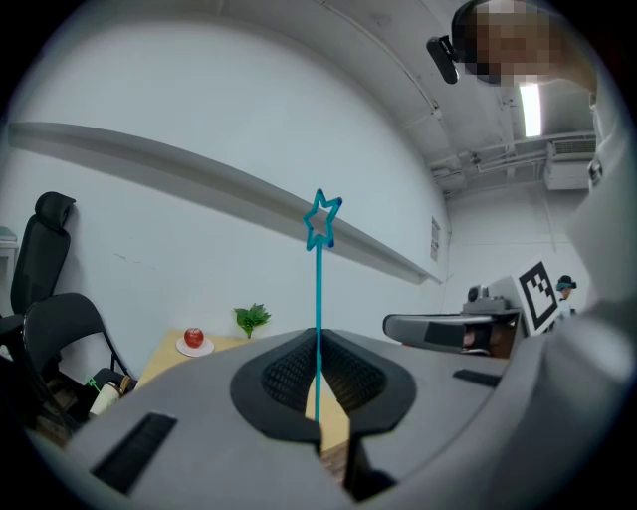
(1) the spot at (382,296) vs the spot at (240,223), which is further away
Solution: The spot at (382,296) is further away.
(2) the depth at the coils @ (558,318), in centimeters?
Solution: No coils in view, so I can't say.
